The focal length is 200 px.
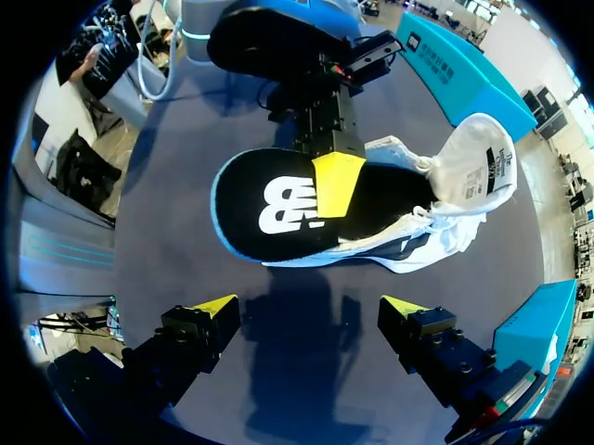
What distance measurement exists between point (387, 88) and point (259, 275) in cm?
39.6

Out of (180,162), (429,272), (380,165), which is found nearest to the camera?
(380,165)

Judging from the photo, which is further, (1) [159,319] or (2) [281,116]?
(1) [159,319]

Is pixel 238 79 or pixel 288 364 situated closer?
pixel 288 364

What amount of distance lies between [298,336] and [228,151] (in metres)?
0.254

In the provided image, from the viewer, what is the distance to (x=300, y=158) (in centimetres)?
10.2

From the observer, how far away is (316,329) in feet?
0.648

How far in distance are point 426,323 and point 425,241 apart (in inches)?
4.98

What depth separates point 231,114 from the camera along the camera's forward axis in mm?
258

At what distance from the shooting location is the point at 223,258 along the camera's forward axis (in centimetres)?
21.1

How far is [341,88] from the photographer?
0.312 ft

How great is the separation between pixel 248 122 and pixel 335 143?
0.224 m

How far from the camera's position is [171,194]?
8.88 inches

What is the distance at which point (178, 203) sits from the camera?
22.3 cm

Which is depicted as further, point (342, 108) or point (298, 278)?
point (298, 278)

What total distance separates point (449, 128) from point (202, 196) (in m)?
0.450

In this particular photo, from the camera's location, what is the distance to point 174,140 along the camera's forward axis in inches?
9.70

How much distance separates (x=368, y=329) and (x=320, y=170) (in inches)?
7.40

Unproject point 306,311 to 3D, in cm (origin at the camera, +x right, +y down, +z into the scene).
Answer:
(-0.4, 9.2, 20.2)

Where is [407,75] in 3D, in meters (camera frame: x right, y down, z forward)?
(0.231, -0.360, 0.311)

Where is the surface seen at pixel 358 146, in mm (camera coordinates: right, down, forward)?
(28, -46, 102)

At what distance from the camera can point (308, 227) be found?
111 mm

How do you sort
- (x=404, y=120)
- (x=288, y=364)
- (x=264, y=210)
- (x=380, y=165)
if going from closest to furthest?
(x=264, y=210) < (x=380, y=165) < (x=288, y=364) < (x=404, y=120)
